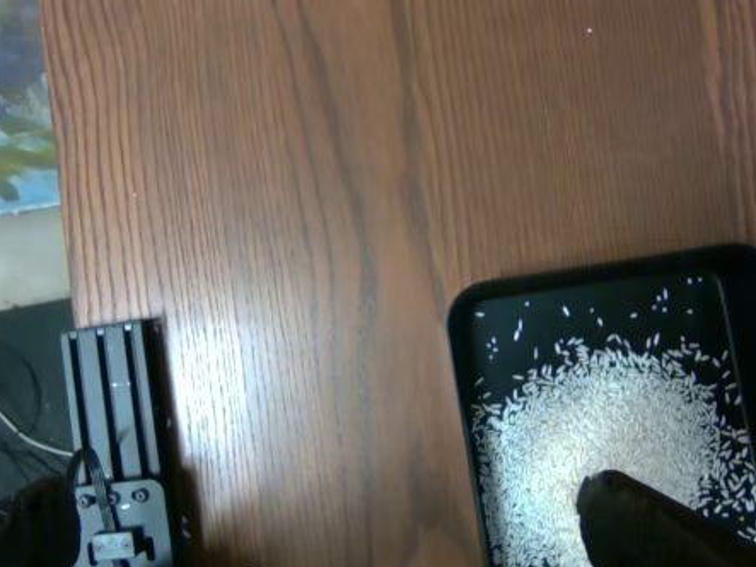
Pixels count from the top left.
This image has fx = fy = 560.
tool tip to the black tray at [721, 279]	347 mm.
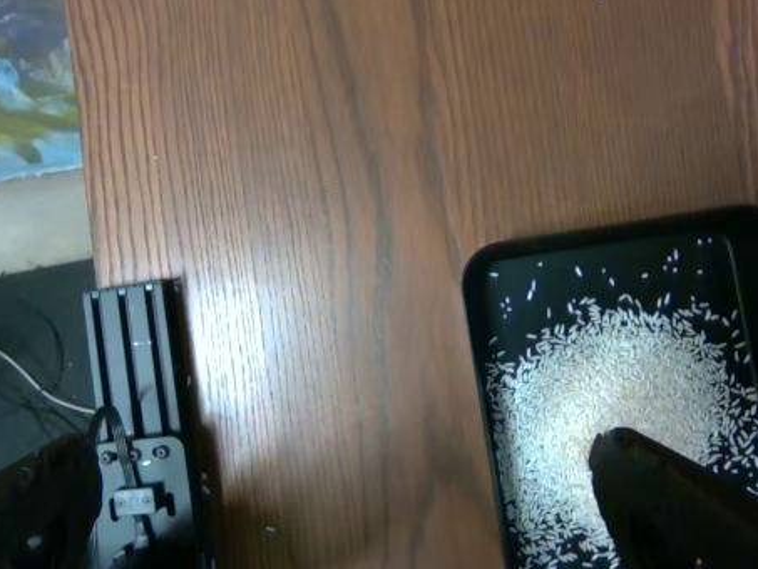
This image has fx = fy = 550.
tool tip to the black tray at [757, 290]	346 mm.
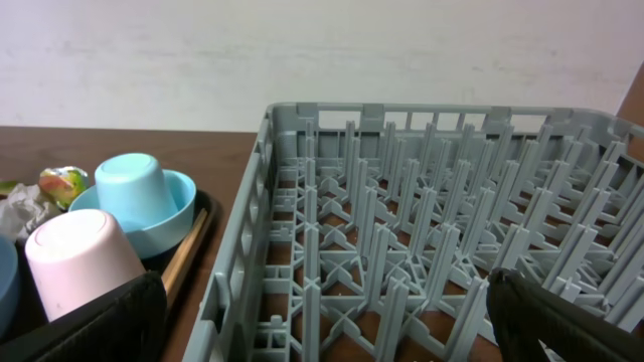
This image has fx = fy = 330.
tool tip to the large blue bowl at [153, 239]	269 mm.
